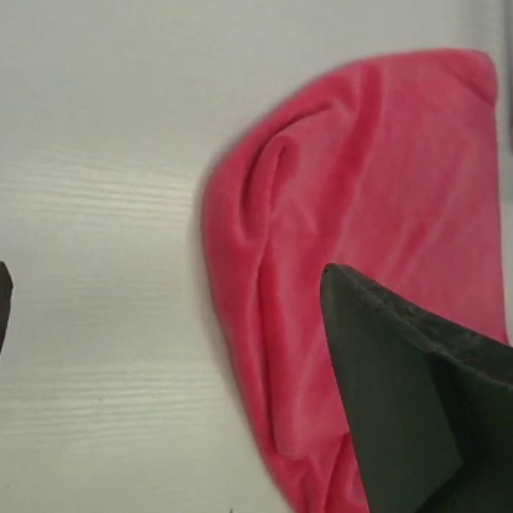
the bright pink towel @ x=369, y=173 approach depth from fingertips: 20.9 cm
L/R of the bright pink towel w.r.t. gripper: Right
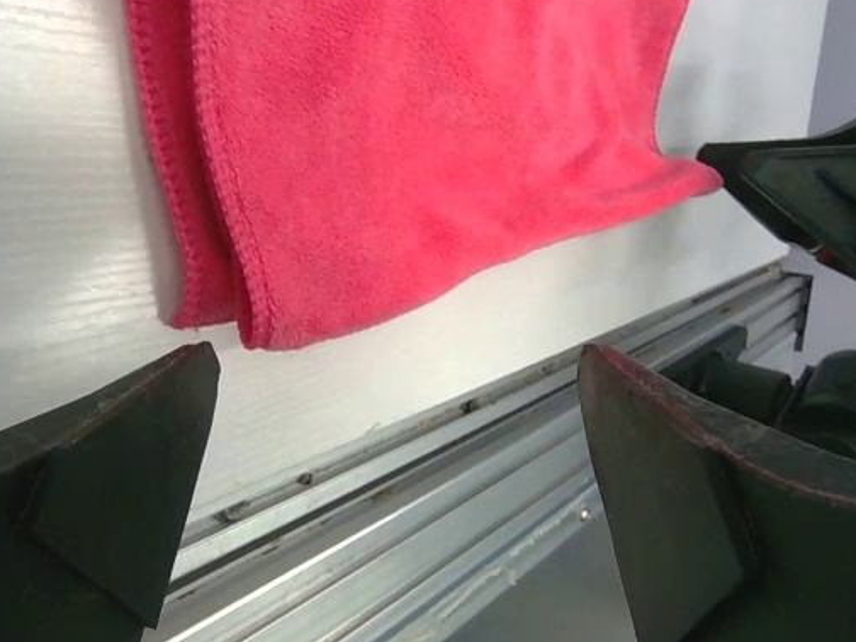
the bright pink towel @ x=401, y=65 approach depth from fingertips: 11.9 cm
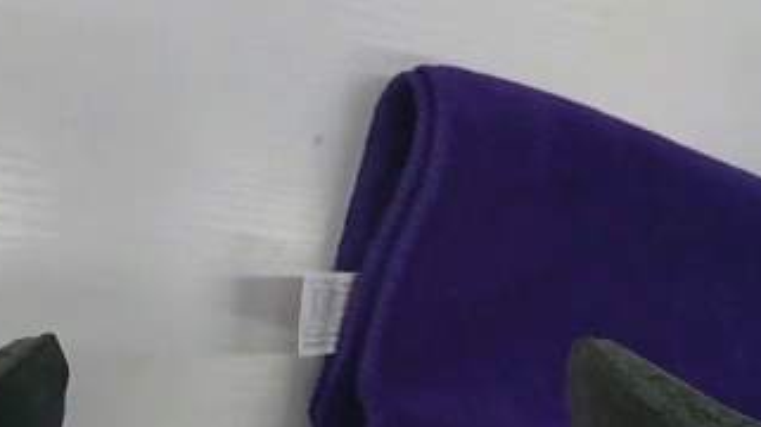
the purple towel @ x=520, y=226 approach depth from fingertips: 10.8 cm
